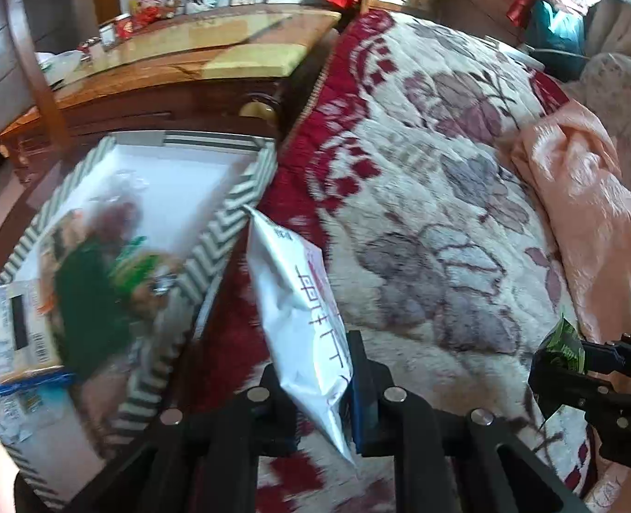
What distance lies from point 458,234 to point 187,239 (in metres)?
0.234

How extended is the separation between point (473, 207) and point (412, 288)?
0.441 ft

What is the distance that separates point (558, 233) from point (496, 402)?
0.240 metres

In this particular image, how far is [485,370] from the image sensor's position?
0.554ft

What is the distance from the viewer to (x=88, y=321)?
12.4 cm

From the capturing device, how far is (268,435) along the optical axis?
0.215 ft

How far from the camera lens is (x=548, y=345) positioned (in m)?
0.113

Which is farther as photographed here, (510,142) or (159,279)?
(510,142)

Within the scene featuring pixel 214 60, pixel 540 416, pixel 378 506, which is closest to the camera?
pixel 378 506

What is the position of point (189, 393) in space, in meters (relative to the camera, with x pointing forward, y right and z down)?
(0.161, -0.085, 0.090)

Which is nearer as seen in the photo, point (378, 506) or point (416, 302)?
point (378, 506)

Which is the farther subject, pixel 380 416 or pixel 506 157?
pixel 506 157

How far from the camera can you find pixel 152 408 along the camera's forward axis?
130mm

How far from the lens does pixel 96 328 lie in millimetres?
123

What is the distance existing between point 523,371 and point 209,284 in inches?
9.80

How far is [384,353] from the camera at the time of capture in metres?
0.177

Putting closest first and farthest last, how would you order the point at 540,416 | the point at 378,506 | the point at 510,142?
the point at 378,506 < the point at 540,416 < the point at 510,142

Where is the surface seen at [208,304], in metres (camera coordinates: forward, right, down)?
(0.189, -0.075, 0.033)

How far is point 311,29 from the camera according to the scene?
1.980ft

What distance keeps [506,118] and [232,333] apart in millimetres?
488

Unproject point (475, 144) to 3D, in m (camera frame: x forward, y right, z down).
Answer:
(0.369, 0.248, -0.178)

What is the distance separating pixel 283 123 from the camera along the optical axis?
53.0cm

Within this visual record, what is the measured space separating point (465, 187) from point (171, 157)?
32.0 cm
